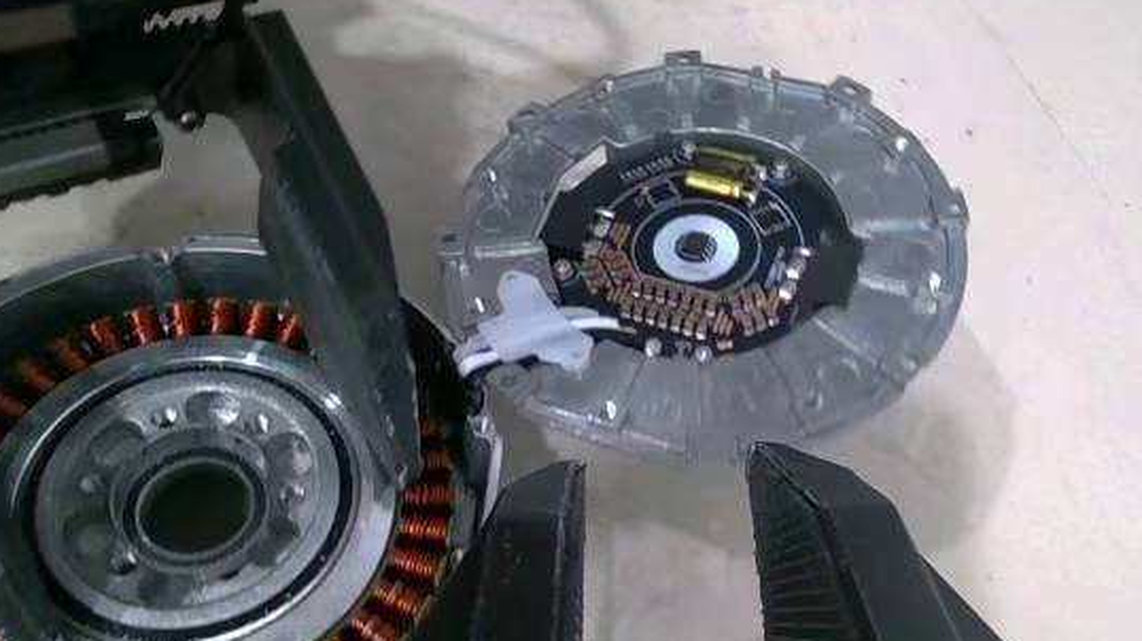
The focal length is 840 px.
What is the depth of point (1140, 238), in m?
0.221
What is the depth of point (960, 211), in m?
0.149
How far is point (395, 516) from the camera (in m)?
0.134
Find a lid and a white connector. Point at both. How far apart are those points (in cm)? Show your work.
Lid: at (716, 257), depth ~ 15.0 cm
White connector: at (525, 327), depth ~ 14.0 cm
Gap in the image plane ~ 3.6 cm
Depth gap = 15.0 - 14.0 = 1.0 cm
Total distance = sqrt(gap in the image plane**2 + depth gap**2) = sqrt(3.6**2 + 1.0**2) = 3.7 cm
